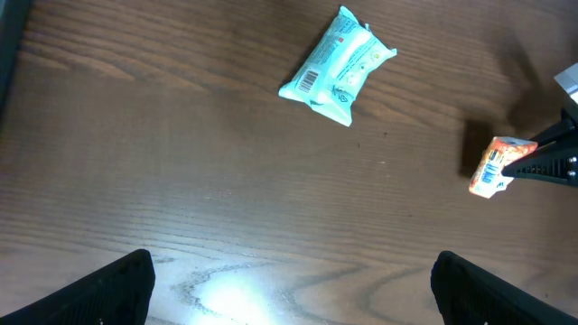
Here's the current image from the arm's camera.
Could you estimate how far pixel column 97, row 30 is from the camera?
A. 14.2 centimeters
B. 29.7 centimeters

B

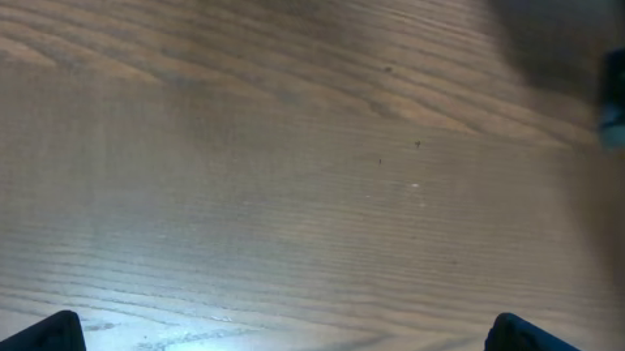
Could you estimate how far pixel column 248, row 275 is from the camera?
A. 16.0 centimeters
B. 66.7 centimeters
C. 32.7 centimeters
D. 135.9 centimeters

C

